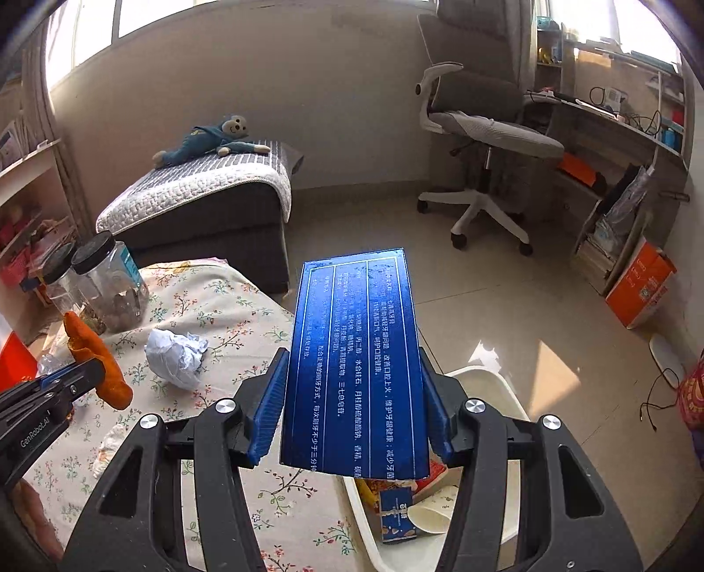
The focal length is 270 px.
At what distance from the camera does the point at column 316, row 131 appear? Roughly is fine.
42 in.
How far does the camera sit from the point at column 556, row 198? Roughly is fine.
45 in.
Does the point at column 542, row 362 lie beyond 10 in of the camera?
Yes.
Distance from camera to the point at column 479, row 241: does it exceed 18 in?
Yes.
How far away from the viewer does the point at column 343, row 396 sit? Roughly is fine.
4 in.
